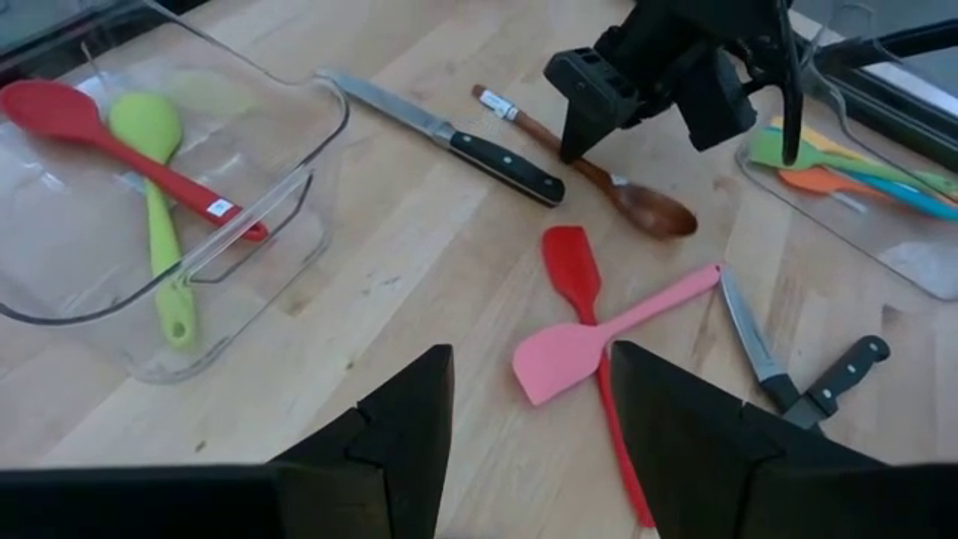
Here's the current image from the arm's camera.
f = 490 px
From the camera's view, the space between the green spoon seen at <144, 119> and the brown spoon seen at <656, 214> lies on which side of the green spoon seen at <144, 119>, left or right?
Right
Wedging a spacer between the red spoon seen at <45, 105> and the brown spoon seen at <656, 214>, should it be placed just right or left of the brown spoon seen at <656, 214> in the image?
Left
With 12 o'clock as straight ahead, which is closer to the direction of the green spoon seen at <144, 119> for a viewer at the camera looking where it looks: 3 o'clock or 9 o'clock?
9 o'clock
